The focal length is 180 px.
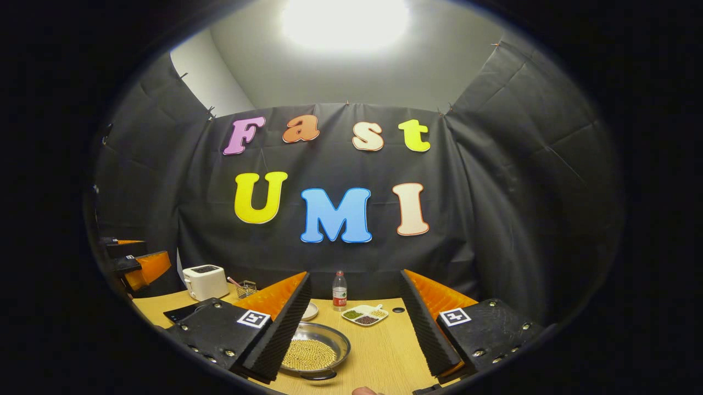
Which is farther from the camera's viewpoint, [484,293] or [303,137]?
[303,137]

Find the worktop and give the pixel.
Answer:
(384, 356)

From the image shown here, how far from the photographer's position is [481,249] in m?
0.63

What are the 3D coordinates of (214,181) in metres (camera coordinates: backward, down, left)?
(-0.816, -0.136, 0.831)

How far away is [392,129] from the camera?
3.312 ft

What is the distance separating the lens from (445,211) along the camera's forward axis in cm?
83.7

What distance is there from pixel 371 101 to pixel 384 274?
2.71m

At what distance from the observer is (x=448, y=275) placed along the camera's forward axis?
2.337 ft

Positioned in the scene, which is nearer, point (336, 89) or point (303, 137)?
point (303, 137)

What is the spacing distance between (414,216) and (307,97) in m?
2.65

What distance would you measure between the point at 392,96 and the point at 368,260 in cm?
262.0

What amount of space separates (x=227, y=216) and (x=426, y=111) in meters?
1.54

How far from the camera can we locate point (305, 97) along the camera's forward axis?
2269 millimetres

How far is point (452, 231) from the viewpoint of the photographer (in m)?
0.78

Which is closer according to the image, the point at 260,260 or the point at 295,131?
the point at 260,260

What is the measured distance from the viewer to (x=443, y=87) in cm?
179.3

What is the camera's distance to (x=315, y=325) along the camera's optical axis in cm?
45.3

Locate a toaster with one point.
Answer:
(205,281)

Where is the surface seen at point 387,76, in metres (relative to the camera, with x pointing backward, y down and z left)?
(-1.810, -1.963, -0.483)

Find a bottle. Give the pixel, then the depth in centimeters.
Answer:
(339, 291), 64.3 centimeters

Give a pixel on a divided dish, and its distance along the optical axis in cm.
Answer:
(364, 315), 56.3 cm
